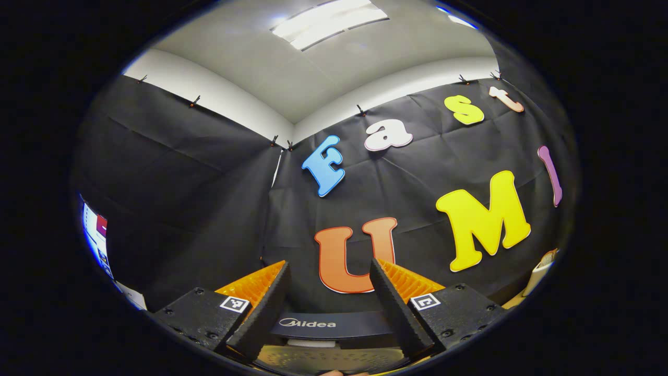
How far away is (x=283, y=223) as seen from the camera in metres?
0.735

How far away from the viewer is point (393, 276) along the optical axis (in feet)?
0.334

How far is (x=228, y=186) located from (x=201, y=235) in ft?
0.991

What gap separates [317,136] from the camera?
3.211 feet

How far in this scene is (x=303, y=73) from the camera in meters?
1.030

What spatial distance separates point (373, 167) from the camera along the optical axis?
26.26 inches

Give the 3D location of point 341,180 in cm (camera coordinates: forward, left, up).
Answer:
(73.4, -4.1, 4.6)

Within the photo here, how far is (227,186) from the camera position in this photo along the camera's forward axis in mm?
674

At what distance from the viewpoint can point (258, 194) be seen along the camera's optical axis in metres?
0.816

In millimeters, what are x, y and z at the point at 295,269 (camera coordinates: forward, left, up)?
(573, 145, -361)

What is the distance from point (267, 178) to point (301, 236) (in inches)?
17.74

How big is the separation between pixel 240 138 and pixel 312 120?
69.9 centimetres

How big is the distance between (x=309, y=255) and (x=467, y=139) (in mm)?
811

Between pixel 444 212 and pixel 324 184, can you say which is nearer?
pixel 444 212

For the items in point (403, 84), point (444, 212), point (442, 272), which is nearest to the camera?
point (442, 272)

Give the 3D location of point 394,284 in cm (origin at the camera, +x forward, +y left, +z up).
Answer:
(9.0, -4.2, -7.4)

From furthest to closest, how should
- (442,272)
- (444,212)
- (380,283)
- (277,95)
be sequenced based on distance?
(277,95), (444,212), (442,272), (380,283)

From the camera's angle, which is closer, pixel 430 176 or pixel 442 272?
pixel 442 272

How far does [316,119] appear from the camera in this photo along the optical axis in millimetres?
1267

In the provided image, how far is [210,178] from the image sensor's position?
1.981ft

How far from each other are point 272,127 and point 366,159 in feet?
3.068

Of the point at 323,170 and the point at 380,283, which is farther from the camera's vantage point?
the point at 323,170

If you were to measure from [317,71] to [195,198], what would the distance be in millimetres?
1324
